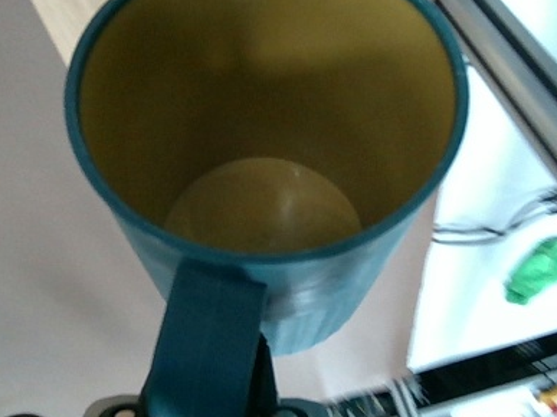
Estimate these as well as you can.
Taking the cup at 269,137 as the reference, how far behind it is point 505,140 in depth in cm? Approx. 59.2 centimeters.
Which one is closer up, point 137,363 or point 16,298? Point 16,298.
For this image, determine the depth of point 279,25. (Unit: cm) Approx. 14.7 centimeters.
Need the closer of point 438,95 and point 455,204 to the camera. Point 438,95.
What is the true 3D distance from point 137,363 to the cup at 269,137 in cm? Approx. 95.8 centimeters.
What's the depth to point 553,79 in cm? Approx. 42.8 centimeters.
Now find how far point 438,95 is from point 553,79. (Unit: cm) Approx. 35.0 centimeters.
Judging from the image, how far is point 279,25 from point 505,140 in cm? Approx. 71.1 centimeters.
